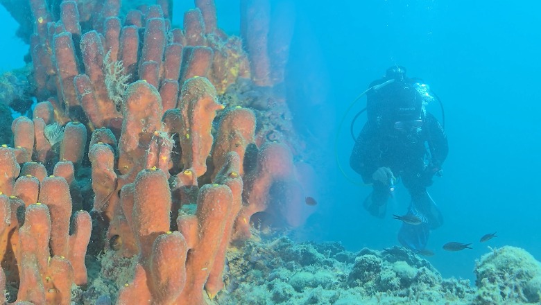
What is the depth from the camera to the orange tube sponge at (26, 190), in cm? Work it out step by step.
Edges: (26, 175), (26, 207)
Physical span across the view ≈ 21.3 cm
Span in pixels = 207 - 175 = 32 px
Focal length ≈ 310 px
Depth = focal length * physical span / span in pixels = 310 * 21.3 / 32 = 206.3 cm
